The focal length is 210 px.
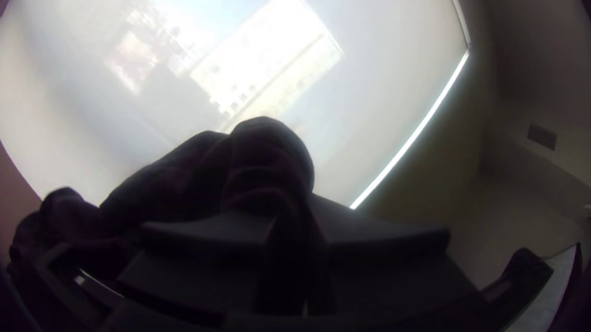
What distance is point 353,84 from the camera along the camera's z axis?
457mm

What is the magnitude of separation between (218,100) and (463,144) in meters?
1.02

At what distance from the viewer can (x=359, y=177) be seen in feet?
1.87

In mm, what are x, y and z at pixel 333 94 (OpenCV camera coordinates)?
(80, -101, 445)

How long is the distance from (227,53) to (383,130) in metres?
0.43

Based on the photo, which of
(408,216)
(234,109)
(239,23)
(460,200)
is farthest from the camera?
(460,200)

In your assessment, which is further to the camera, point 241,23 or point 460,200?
point 460,200

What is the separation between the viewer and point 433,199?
2.731 ft

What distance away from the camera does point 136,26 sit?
24.7 centimetres

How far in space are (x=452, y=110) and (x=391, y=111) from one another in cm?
36.7

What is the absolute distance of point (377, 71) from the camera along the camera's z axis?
0.47 metres

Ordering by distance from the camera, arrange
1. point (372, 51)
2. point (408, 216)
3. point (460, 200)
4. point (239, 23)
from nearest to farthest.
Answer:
point (239, 23)
point (372, 51)
point (408, 216)
point (460, 200)

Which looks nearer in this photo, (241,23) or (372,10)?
(241,23)

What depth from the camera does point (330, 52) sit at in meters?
0.41

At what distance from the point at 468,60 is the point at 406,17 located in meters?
0.44

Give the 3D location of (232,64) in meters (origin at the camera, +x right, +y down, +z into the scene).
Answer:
(-0.113, -0.135, 0.347)

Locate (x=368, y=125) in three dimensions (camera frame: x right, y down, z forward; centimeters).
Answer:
(18.4, -3.9, 51.6)

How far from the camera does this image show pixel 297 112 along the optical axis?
0.43 metres

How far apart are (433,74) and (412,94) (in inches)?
5.10

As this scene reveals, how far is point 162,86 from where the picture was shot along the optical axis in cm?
30.8

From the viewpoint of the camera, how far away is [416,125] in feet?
1.96

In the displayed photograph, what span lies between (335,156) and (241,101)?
0.858 feet

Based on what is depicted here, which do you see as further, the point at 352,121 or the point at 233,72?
the point at 352,121
